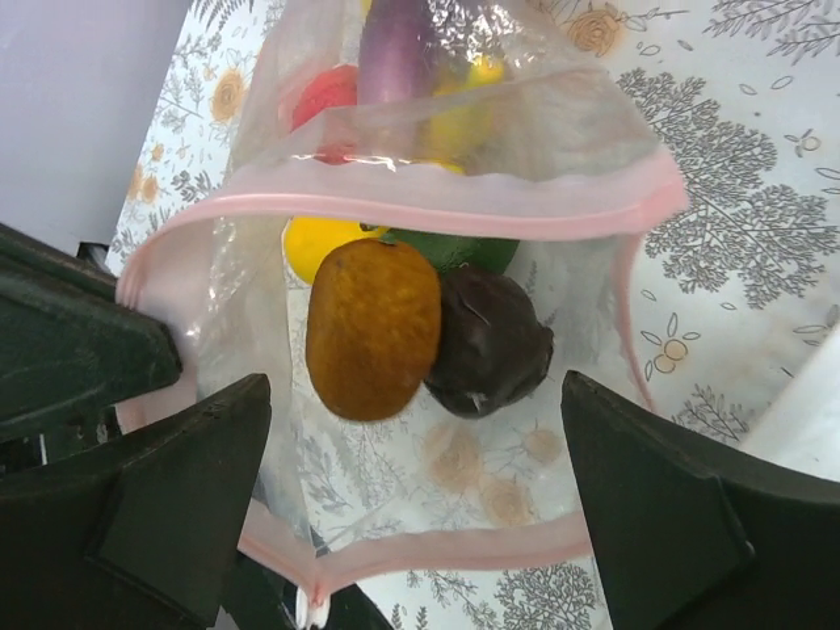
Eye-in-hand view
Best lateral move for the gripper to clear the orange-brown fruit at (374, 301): right.
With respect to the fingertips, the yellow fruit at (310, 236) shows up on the left side of the frame.
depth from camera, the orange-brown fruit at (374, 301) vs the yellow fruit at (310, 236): closer
